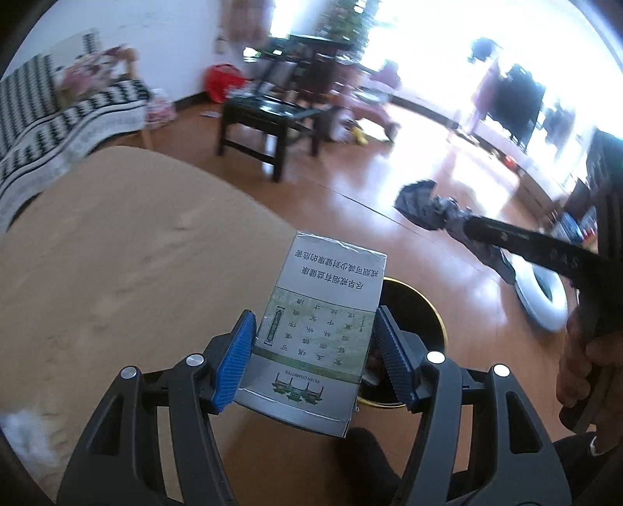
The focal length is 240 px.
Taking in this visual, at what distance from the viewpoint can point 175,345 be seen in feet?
0.481

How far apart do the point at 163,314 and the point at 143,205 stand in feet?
0.481

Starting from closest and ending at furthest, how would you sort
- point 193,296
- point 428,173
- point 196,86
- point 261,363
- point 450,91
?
point 261,363 < point 193,296 < point 428,173 < point 196,86 < point 450,91

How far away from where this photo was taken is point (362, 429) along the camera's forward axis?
1.468ft

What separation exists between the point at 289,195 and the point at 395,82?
113.3 centimetres

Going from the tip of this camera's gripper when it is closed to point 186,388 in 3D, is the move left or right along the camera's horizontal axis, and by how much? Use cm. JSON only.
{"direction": "left", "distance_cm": 3.9}

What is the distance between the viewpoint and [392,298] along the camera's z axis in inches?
18.38

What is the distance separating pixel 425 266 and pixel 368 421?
59.3cm

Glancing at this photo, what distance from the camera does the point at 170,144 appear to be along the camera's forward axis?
113.1cm

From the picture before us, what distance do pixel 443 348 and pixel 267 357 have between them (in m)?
0.399

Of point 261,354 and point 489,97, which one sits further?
point 489,97

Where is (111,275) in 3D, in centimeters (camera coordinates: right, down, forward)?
(-19.0, 2.2, 16.7)

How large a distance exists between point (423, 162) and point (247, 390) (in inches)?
67.33

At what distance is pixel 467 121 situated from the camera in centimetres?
171.3

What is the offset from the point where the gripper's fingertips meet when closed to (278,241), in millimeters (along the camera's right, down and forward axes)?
(-32, -45, 93)

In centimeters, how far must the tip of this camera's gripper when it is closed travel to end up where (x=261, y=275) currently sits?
8.1

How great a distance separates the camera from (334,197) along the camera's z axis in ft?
3.261

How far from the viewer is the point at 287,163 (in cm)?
110.9

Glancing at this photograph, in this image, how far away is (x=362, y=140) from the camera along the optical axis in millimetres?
1375

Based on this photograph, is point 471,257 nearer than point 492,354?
No

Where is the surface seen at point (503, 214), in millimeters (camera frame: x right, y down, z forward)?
(1356, -271, 1283)

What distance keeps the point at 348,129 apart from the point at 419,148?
73.1 centimetres

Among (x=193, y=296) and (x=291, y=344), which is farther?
(x=193, y=296)

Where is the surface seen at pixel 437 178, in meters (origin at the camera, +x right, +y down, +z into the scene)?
(0.796, -0.475, 1.330)

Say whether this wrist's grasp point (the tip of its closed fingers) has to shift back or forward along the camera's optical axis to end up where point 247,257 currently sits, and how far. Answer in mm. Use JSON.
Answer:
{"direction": "forward", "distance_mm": 76}

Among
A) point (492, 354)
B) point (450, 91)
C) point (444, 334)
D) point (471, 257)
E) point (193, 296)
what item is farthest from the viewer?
point (450, 91)

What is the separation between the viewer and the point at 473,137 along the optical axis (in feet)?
7.128
